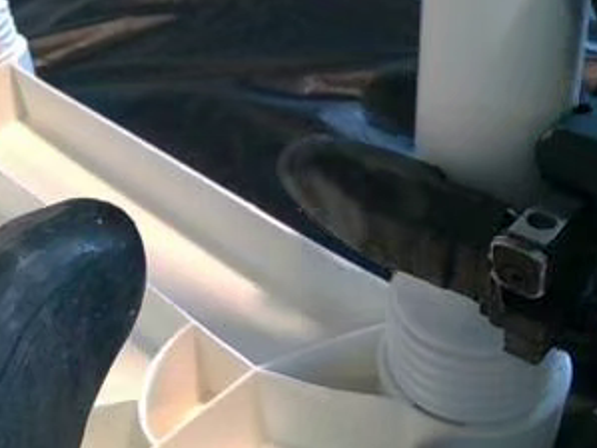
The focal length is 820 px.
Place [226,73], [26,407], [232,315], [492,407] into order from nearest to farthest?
[26,407], [492,407], [232,315], [226,73]

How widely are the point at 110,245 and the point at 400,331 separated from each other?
140 millimetres

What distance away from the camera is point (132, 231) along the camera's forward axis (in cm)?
9.8

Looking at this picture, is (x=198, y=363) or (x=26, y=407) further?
(x=198, y=363)

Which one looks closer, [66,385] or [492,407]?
[66,385]

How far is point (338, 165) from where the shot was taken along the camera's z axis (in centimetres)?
19.8

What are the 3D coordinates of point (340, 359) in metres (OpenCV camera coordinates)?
(0.012, 0.038, 0.235)

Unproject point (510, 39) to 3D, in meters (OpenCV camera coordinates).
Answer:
(0.044, -0.038, 0.167)

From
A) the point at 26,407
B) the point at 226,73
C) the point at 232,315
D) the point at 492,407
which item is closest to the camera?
the point at 26,407

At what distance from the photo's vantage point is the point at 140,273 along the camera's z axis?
99 mm

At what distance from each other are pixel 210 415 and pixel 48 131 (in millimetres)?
208

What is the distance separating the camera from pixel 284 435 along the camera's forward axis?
23.2 cm

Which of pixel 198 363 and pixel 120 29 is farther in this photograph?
pixel 120 29

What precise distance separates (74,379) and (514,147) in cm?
12.6

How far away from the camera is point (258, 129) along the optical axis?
369mm

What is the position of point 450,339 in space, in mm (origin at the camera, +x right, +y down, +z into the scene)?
(39, 29, 209)

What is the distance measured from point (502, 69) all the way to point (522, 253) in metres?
0.039

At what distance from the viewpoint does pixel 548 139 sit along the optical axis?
0.574 ft

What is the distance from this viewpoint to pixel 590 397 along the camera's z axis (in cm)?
24.5

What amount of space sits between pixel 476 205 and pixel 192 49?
1.005 feet

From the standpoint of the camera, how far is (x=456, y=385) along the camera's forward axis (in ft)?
0.704

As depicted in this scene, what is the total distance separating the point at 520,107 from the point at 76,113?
0.236 meters

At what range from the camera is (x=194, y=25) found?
1.577 ft
